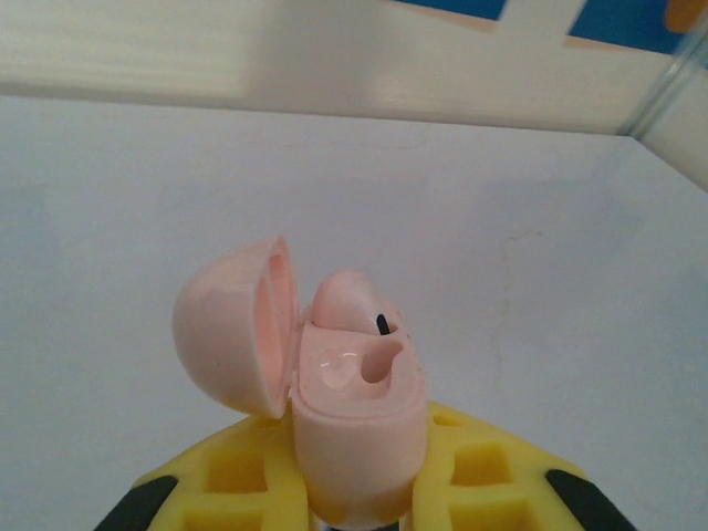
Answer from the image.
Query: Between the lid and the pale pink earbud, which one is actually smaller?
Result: The pale pink earbud.
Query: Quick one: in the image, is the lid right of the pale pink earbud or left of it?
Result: Left.
